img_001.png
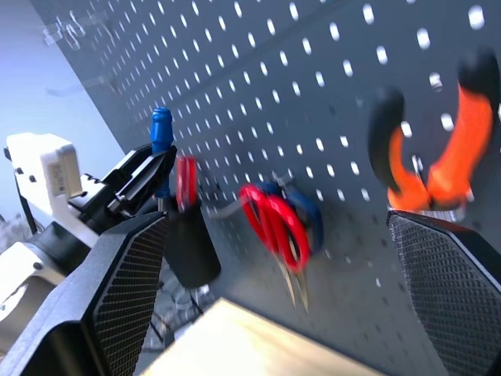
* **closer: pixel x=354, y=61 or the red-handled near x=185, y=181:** pixel x=354, y=61
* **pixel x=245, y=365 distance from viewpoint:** 48.9 cm
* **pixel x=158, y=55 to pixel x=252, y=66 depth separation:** 8.7 cm
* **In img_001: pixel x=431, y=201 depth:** 18.2 cm
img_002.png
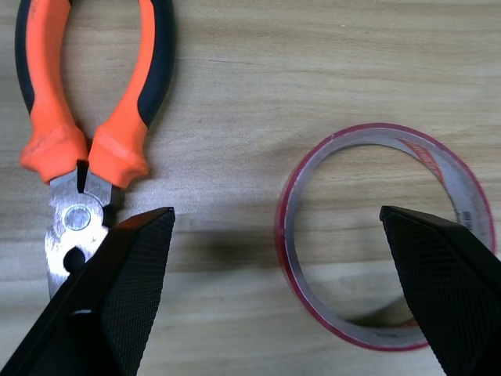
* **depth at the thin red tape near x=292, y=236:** 12.5 cm
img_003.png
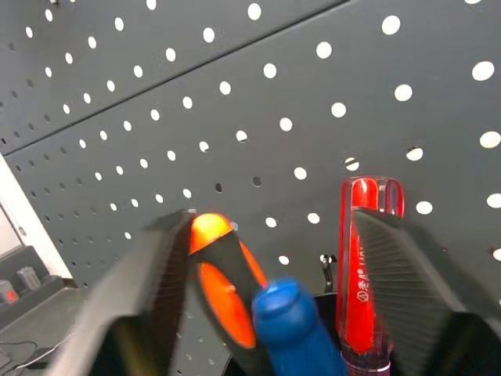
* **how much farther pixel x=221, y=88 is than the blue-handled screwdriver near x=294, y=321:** 9.1 cm
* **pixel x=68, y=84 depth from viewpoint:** 23.2 cm
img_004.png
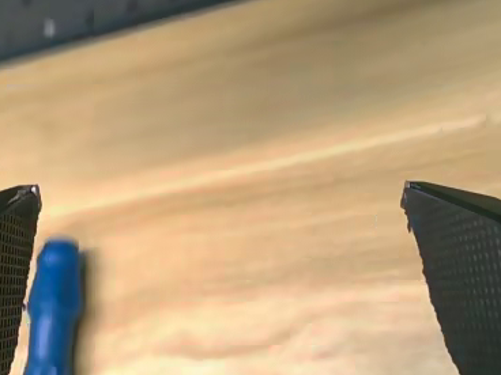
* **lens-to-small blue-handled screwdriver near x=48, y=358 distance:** 19.3 cm
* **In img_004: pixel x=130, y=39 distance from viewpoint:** 28.7 cm
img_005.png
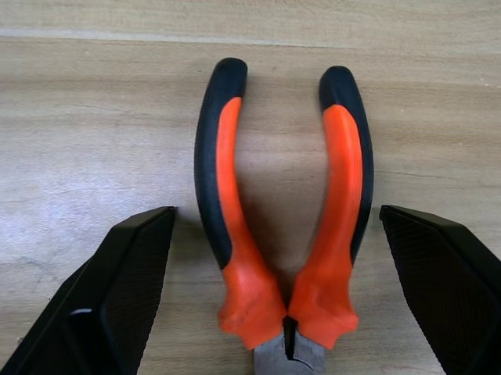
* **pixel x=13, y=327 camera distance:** 9.8 cm
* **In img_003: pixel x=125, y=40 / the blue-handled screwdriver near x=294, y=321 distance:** 19.8 cm
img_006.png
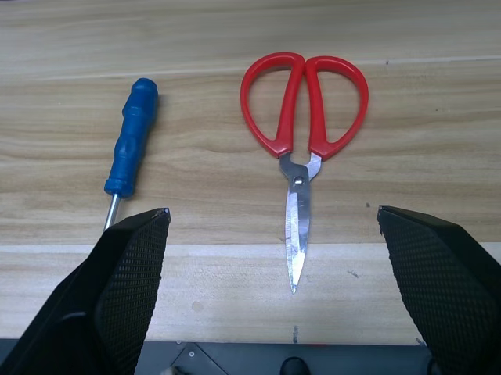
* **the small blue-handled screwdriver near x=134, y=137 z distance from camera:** 20.4 cm
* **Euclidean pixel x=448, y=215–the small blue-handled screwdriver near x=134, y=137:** 20.7 cm
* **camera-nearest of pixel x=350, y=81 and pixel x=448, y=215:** pixel x=448, y=215
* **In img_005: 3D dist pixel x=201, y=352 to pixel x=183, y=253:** 3.4 cm
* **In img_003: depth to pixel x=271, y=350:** 9.6 cm
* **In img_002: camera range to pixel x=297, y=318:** 12.5 cm
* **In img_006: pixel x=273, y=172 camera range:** 20.6 cm
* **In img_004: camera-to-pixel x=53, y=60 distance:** 29.2 cm
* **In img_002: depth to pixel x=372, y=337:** 12.2 cm
